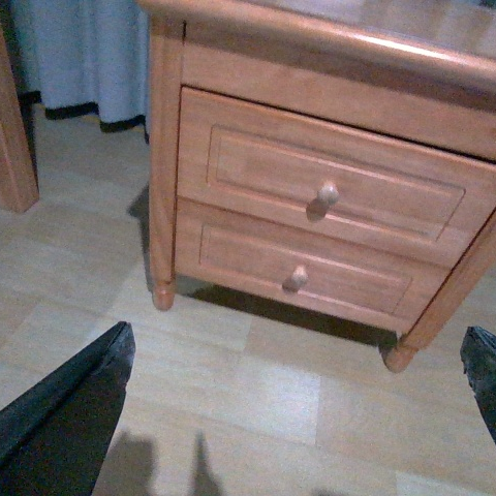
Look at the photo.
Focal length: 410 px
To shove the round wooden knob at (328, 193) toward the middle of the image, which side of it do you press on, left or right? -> right
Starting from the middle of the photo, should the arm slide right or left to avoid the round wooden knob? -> left
